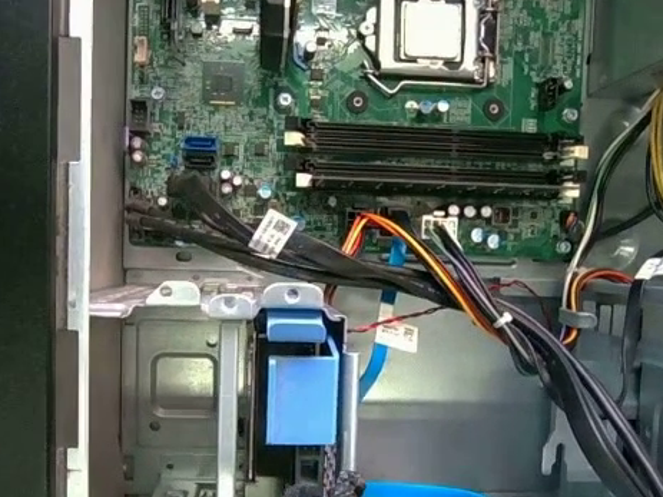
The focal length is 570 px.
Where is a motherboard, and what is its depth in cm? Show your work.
Location: (400, 68)
Opposite edges: (130, 95), (581, 99)
Size in pixels = √((581 - 130)² + (99 - 95)²) = 451 px
Physical size ≈ 24.4 cm
Depth = focal length · physical size / size in pixels = 570 · 24.4 / 451 = 30.8 cm
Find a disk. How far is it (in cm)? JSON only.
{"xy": [299, 397], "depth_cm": 16.6}
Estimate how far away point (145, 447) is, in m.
0.32
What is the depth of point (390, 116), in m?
0.30
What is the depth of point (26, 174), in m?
0.14
